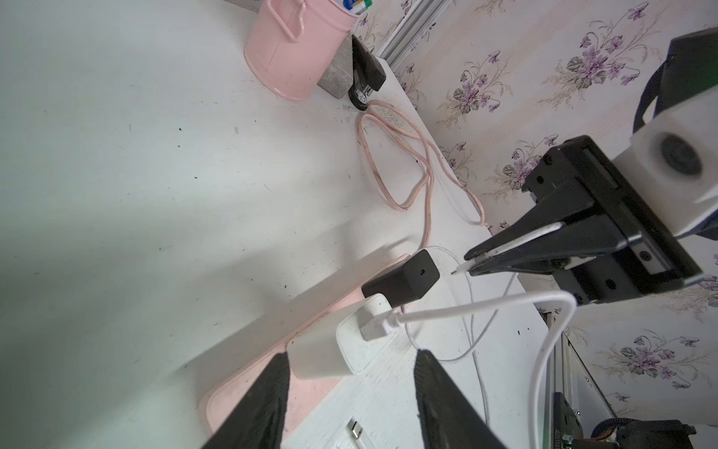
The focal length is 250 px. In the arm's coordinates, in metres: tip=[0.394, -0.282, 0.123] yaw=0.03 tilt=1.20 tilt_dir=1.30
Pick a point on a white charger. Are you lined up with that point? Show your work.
White charger: pixel (331, 349)
Spot straight below the gripper: (253, 387)
Error right in the picture ≈ 0.011 m
Error up in the picture ≈ 0.012 m
Picture right, in the arm's axes = (cos(yaw), sin(yaw)) = (cos(0.03), sin(0.03)) = (1.000, 0.030)
Picture up, in the arm's axes = (-sin(yaw), cos(yaw)) = (-0.030, 1.000)
Move = error right × picture right + error up × picture up = 0.011 × (1.000, 0.030) + 0.012 × (-0.030, 1.000) = (0.011, 0.012) m
Target = tip + move = (0.394, -0.282) + (0.011, 0.012) = (0.405, -0.270) m
Distance to move = √(0.011² + 0.012²) = 0.016 m
Lined up (within 0.02 m)? 0.016 < 0.02, so yes
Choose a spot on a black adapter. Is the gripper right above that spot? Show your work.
Black adapter: pixel (399, 279)
Spot straight below the gripper: (253, 387)
Error right in the picture ≈ 0.074 m
Error up in the picture ≈ 0.066 m
Picture right, in the arm's axes = (cos(yaw), sin(yaw)) = (cos(0.03), sin(0.03)) = (1.000, 0.030)
Picture up, in the arm's axes = (-sin(yaw), cos(yaw)) = (-0.030, 1.000)
Move = error right × picture right + error up × picture up = 0.074 × (1.000, 0.030) + 0.066 × (-0.030, 1.000) = (0.072, 0.068) m
Target = tip + move = (0.394, -0.282) + (0.072, 0.068) = (0.466, -0.214) m
Distance to move = √(0.072² + 0.068²) = 0.099 m
Lined up (within 0.02 m)? 0.099 ≥ 0.02, so no
